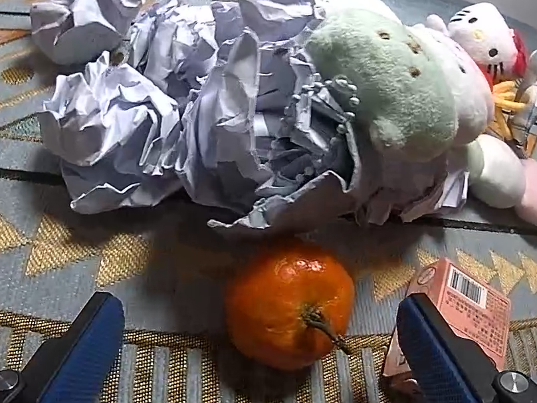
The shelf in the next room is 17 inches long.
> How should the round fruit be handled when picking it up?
Grip it gently around its sides so the skin isn't bruised or squashed.
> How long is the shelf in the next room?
17 inches
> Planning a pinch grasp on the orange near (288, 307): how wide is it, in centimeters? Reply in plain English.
4.0 cm
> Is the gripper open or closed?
It is open.
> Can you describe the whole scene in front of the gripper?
An orange citrus fruit with a stem and a small pink box with a barcode sit on a grey-blue patterned fabric with gold designs. Behind them are crumpled pieces of white paper and several soft plush toys, including a green one and a white cat-like one. Two gripper fingers show at the lower left and right edges.
